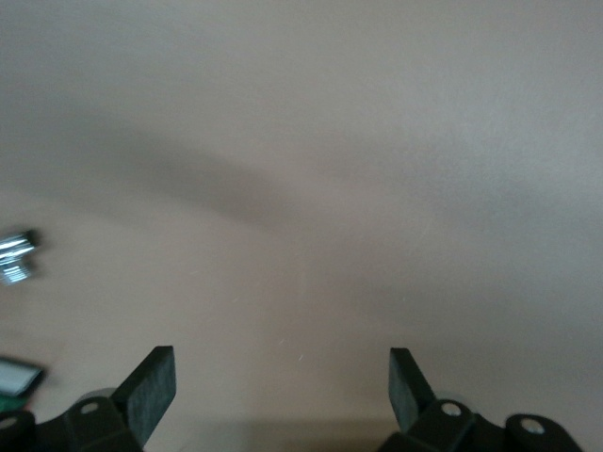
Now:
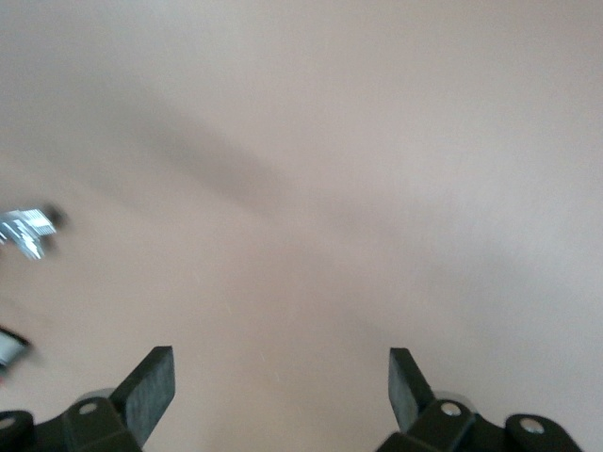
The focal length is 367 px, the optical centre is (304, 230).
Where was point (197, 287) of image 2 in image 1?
[195, 281]
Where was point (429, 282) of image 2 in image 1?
[442, 232]
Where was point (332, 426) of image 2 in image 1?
[365, 395]
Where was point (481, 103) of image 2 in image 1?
[472, 14]
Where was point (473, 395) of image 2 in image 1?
[508, 340]
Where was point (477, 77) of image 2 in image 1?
out of view
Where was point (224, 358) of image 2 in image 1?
[240, 348]
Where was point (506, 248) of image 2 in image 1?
[523, 178]
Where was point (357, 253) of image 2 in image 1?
[358, 215]
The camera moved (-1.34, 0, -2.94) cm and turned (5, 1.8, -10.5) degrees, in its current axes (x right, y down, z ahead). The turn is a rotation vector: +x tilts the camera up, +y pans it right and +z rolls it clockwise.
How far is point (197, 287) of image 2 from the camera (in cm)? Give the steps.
Match in image 1: (195, 281)
Lens distortion: small
Without the rotation = (195, 281) rotated by (-5, -1.8, 10.5) degrees = (170, 292)
Disparity in x = 170 - 197 = -27 px
Pixels from centre = 170 - 304 = -134 px
Depth = (focal length * move right - pixels from centre * move ahead) / disparity = (367 * (-1.34) - (-134) * (-2.94)) / (-27) = (-491.78 - 393.96) / (-27) = -885.74 / (-27) = 32.8 cm
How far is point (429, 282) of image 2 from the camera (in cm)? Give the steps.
Match in image 1: (442, 232)
Lens distortion: small
Without the rotation = (442, 232) rotated by (-5, -1.8, 10.5) degrees = (424, 288)
Disparity in y = 288 - 282 = 6 px, too small to triangulate
Depth by eye ≈ 32.7 cm
